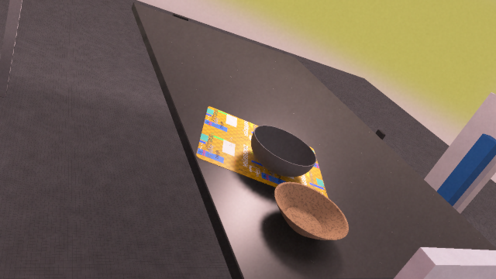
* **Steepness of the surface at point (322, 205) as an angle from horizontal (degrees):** 44
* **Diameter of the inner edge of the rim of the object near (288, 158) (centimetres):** 16.0
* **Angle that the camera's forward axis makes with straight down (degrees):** 65
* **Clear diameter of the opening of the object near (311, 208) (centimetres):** 15.3
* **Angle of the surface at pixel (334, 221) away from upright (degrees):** 47
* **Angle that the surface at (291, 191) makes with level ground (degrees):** 44
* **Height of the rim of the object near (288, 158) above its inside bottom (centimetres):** 5.6
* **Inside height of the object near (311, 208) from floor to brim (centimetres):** 3.4
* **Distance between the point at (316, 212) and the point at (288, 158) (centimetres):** 20.3
